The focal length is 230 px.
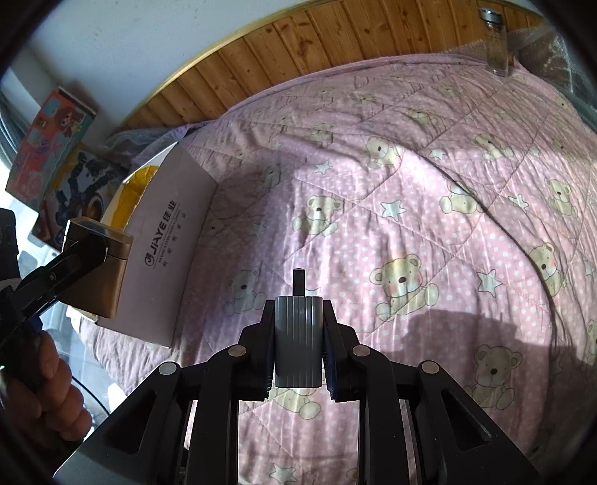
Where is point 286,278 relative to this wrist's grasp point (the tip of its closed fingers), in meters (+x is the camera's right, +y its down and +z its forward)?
(-0.012, -0.002, 0.122)

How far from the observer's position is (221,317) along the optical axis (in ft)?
0.859

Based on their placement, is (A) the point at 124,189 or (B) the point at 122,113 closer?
(A) the point at 124,189

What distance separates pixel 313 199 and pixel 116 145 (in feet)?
3.099

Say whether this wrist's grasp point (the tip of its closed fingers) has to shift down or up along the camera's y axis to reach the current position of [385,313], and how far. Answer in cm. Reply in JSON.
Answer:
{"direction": "down", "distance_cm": 2.3}

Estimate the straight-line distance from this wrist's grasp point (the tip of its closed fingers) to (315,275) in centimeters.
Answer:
11.2

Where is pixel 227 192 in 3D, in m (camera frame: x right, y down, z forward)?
(-0.120, -0.097, 0.385)

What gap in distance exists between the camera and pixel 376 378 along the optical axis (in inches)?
2.51

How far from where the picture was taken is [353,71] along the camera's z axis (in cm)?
46.0

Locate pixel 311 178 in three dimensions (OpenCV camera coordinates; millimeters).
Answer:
(23, -96, 314)

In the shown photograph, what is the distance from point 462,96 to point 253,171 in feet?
1.403

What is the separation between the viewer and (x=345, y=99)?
1.285ft

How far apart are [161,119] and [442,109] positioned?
0.909 m

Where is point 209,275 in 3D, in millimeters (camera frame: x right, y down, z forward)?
(-121, 39, 306)

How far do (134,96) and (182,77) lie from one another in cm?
26.0

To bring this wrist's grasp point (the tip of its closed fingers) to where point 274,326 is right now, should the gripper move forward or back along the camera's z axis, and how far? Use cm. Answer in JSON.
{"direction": "back", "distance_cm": 2.9}

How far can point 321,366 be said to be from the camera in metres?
0.094

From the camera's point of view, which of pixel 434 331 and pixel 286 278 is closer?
pixel 434 331

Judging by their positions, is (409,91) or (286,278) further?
(409,91)

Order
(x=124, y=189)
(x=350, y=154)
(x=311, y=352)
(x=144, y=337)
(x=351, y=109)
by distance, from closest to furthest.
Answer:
(x=311, y=352)
(x=144, y=337)
(x=350, y=154)
(x=351, y=109)
(x=124, y=189)

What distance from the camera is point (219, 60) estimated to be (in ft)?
1.579

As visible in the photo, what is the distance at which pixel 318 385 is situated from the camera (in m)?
0.091

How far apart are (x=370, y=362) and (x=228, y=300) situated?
0.745 feet

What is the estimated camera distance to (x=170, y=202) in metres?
0.299

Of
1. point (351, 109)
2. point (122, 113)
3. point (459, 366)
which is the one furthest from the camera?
point (122, 113)

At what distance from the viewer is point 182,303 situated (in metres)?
0.302
